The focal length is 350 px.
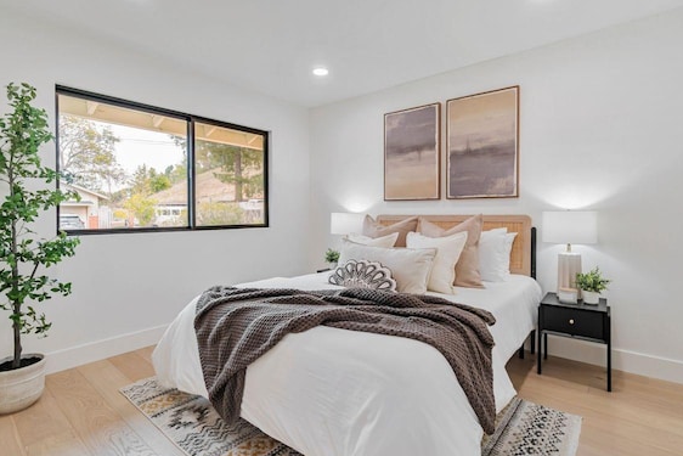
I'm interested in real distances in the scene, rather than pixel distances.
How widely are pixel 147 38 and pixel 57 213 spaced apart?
154cm

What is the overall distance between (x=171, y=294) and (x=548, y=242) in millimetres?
3339

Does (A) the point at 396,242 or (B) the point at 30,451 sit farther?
(A) the point at 396,242

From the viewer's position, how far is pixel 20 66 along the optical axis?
2524 millimetres

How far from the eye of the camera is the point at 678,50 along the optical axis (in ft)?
7.76

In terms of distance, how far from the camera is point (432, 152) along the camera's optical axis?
3.56 m

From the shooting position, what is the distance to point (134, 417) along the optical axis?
211cm

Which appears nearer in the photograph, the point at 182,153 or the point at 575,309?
the point at 575,309

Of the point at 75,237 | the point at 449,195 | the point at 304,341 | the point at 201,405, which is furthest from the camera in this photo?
the point at 449,195

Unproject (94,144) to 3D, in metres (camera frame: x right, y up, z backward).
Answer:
(-2.08, 0.71, -2.99)

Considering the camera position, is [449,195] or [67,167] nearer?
[67,167]

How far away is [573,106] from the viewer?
2.78 meters

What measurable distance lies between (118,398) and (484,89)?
12.3 ft

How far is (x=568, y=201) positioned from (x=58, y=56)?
163 inches

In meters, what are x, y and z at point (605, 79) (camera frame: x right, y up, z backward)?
(2.02, 1.13, -2.62)

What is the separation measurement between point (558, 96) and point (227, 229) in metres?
3.36

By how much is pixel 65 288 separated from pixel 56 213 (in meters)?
0.71

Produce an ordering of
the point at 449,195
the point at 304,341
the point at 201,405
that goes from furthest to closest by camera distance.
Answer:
the point at 449,195 → the point at 201,405 → the point at 304,341

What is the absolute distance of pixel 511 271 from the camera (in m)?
3.06

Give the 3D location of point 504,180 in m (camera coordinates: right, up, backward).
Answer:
(1.47, 0.43, -3.12)

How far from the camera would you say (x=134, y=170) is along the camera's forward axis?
3.24 metres

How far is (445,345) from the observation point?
1.47m

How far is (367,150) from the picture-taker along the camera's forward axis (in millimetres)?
4110
